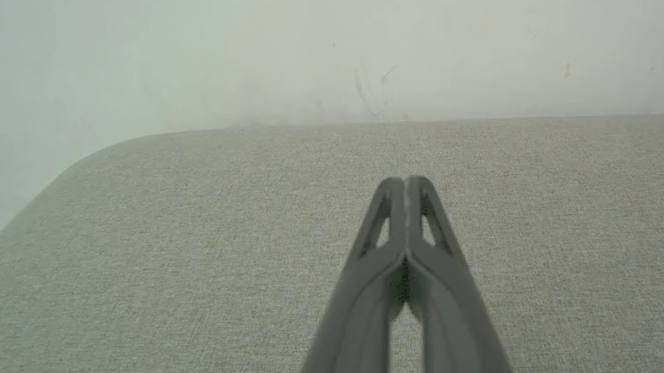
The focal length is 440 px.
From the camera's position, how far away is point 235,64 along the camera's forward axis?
1.865ft

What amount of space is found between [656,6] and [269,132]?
45.6cm

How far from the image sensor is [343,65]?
1.778ft

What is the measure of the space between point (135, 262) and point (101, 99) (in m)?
0.397

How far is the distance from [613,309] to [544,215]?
0.079 metres

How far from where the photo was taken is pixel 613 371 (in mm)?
196

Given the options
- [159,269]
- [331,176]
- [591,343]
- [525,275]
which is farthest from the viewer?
[331,176]

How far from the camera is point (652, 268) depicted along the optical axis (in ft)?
0.758

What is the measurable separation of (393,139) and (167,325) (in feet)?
0.735

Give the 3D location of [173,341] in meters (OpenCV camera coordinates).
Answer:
(-0.085, 0.084, 0.269)

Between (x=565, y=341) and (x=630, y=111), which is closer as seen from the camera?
(x=565, y=341)

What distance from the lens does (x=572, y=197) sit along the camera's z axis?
0.290 metres

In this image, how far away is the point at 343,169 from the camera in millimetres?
369

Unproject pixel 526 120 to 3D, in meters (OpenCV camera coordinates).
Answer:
(0.186, -0.062, 0.395)

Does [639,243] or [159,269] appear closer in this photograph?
[639,243]

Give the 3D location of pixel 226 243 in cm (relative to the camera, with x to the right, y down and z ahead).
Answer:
(-7.0, 3.8, 32.2)

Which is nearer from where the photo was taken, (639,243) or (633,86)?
(639,243)

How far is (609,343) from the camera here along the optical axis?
0.675ft

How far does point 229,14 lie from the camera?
0.525 metres

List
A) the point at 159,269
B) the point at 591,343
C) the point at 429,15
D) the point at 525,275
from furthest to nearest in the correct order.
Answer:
the point at 429,15, the point at 159,269, the point at 525,275, the point at 591,343

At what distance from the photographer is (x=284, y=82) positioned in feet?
1.882

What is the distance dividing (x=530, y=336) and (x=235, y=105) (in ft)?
1.613

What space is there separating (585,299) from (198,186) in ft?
0.994
